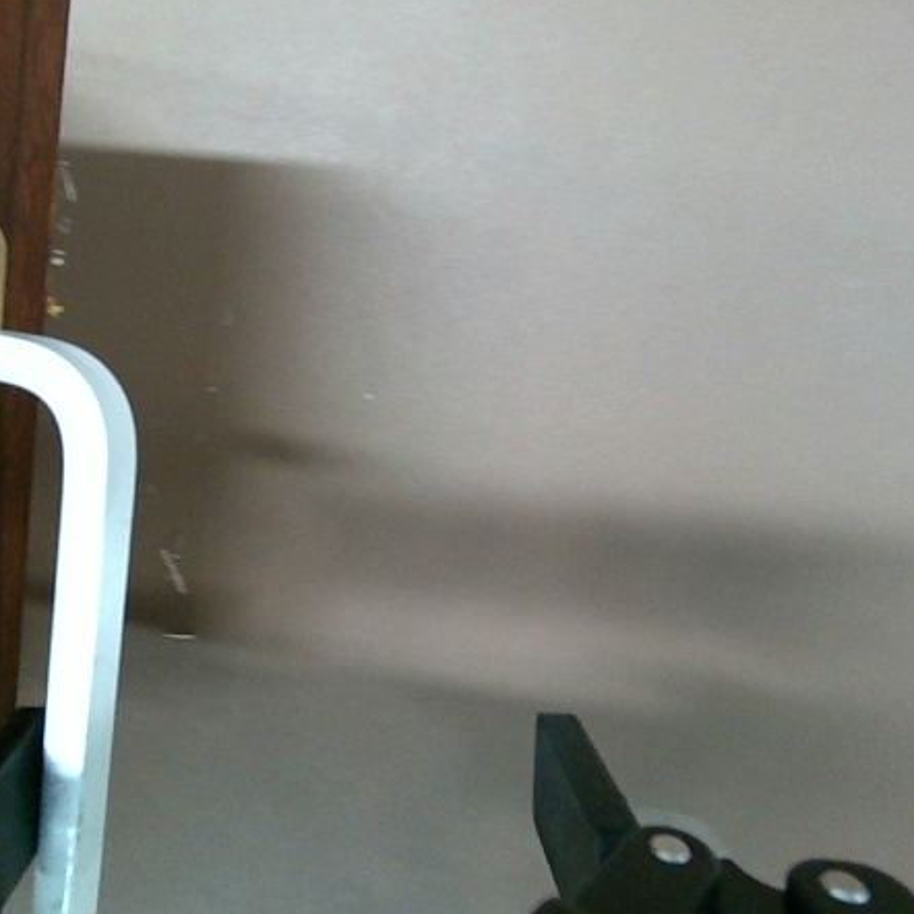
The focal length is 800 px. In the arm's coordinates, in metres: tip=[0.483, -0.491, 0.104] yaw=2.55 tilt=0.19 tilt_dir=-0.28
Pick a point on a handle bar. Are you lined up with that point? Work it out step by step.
Handle bar: pixel (87, 584)
Spot straight below the gripper: (380, 561)
Offset right in the picture: about -0.025 m
Offset up in the picture: about 0.042 m, ignoring height (the point only appears below the landing spot because of the viewpoint)
Picture right, in the arm's axes = (cos(yaw), sin(yaw)) = (cos(2.55), sin(2.55)) = (-0.830, 0.558)
Picture up, in the arm's axes = (-sin(yaw), cos(yaw)) = (-0.558, -0.830)
Move = offset right * picture right + offset up * picture up = -0.025 * (-0.830, 0.558) + 0.042 * (-0.558, -0.830) = (-0.003, -0.049) m
Target = tip + move = (0.483, -0.491) + (-0.003, -0.049) = (0.480, -0.540) m
Distance to move = sqrt((-0.003)^2 + (-0.049)^2) = 0.049 m
Lined up (within 0.02 m)? 0.049 >= 0.02, so no
